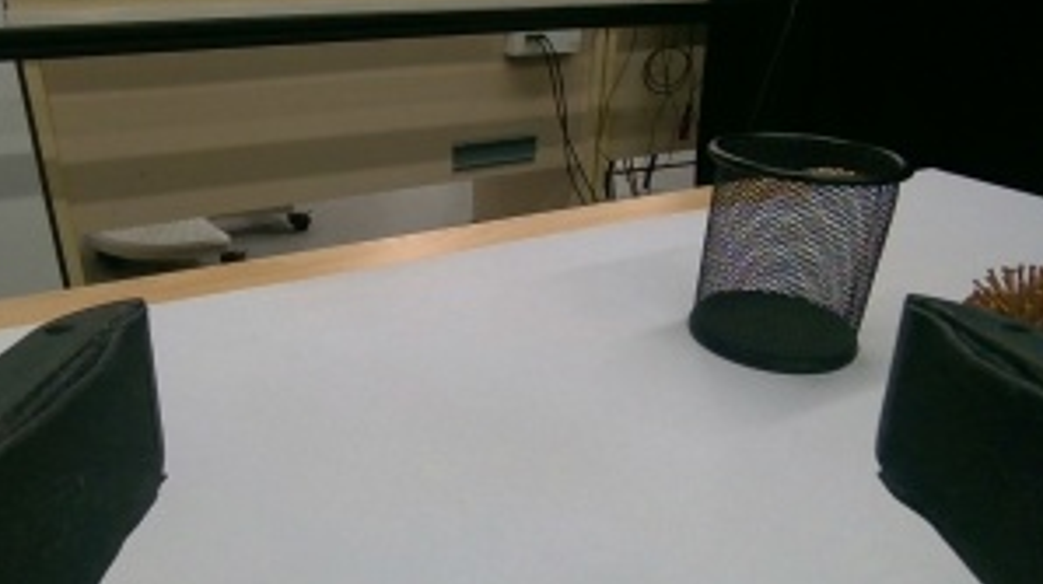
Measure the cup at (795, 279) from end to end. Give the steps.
Real size ≈ 12.5 cm
Edges: (786, 373), (811, 136)
Apparent size = √((811 − 786)² + (373 − 136)²) = 238 px
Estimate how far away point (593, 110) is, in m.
1.755
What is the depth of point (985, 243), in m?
0.525
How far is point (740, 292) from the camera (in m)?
0.366
